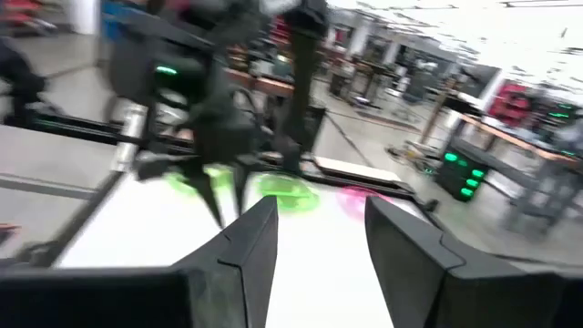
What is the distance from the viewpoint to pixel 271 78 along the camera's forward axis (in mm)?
2136

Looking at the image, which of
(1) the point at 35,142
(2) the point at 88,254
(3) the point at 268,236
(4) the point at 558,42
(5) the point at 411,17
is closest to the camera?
(3) the point at 268,236

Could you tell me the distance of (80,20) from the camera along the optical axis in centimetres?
482.2

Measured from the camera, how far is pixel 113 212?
481mm

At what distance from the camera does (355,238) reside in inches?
23.87

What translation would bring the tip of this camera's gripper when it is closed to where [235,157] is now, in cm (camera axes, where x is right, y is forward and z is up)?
(-7.1, 21.8, 2.5)

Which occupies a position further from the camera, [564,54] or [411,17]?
[411,17]

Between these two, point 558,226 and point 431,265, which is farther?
point 558,226

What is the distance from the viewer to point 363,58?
5522 mm

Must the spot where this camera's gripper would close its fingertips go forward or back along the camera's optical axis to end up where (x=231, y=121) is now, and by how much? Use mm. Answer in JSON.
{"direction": "forward", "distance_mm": 205}

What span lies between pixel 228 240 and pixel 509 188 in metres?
4.23

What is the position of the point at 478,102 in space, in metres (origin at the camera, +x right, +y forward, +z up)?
(2.347, 3.654, 0.757)

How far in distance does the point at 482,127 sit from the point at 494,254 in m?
1.57

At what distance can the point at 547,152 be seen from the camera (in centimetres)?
274.9

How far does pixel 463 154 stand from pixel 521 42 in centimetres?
234.5

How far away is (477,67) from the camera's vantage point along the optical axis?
11.966 feet

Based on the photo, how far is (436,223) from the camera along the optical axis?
0.75 metres

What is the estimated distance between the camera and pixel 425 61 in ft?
17.13

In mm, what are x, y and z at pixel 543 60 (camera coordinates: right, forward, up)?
(3614, 4182, 1465)

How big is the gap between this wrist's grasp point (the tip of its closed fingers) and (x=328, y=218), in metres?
0.55

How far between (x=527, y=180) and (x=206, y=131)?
3725 millimetres

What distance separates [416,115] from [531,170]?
2520 millimetres

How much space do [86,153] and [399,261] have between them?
2.59 m

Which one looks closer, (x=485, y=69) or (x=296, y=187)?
(x=296, y=187)

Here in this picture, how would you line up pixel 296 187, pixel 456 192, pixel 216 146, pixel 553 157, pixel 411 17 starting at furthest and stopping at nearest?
pixel 411 17 > pixel 456 192 > pixel 553 157 > pixel 296 187 > pixel 216 146

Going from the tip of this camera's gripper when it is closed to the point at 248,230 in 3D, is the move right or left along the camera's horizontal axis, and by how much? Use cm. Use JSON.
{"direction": "left", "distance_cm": 2.1}

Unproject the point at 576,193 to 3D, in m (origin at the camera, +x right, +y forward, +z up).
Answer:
(2.977, 3.054, -0.316)
